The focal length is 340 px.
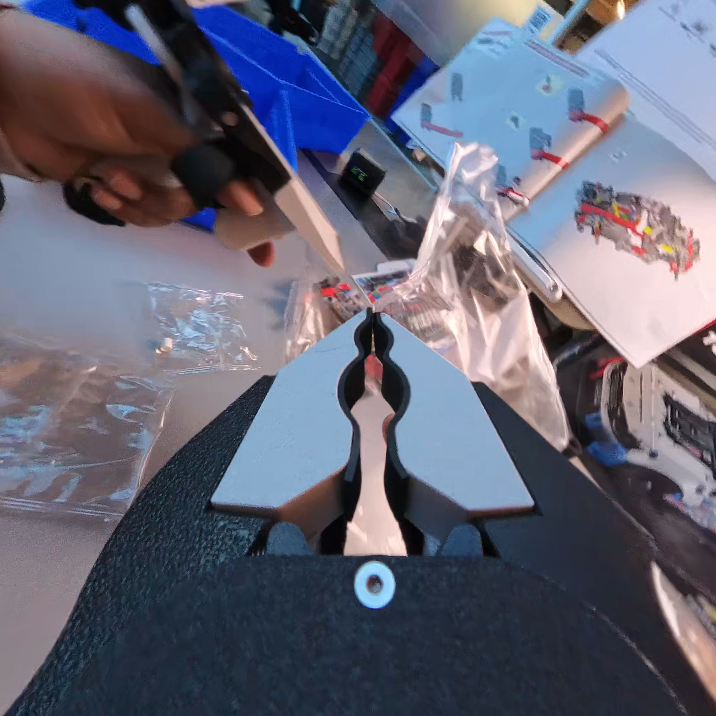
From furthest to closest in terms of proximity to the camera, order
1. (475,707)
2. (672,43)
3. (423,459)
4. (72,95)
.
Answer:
(672,43) > (72,95) > (423,459) > (475,707)

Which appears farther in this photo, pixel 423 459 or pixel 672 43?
pixel 672 43

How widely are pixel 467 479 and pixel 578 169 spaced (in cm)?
48.9

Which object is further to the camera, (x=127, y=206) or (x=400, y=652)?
(x=127, y=206)

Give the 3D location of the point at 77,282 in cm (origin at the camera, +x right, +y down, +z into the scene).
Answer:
(-20.7, -5.7, 26.6)

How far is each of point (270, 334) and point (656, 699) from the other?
1.077 ft

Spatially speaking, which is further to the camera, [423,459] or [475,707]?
[423,459]

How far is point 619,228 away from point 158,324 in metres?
0.494

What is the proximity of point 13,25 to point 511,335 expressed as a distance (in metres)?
0.268

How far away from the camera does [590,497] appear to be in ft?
0.210

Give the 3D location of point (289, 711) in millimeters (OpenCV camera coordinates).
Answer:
(-8, 40, 41)

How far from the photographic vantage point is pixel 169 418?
24.5cm

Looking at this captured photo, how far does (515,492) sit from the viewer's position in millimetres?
66

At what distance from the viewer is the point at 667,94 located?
38.0 centimetres

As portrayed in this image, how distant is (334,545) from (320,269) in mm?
318

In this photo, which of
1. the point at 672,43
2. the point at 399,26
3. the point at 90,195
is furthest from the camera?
the point at 399,26

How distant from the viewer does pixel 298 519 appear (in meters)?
0.067

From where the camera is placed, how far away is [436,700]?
0.041 meters

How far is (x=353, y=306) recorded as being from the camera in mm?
381

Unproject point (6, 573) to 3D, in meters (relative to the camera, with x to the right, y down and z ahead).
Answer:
(-0.159, 0.097, 0.169)

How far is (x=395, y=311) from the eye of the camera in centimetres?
17.5

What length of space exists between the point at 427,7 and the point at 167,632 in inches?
216.34

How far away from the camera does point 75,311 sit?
25.4cm
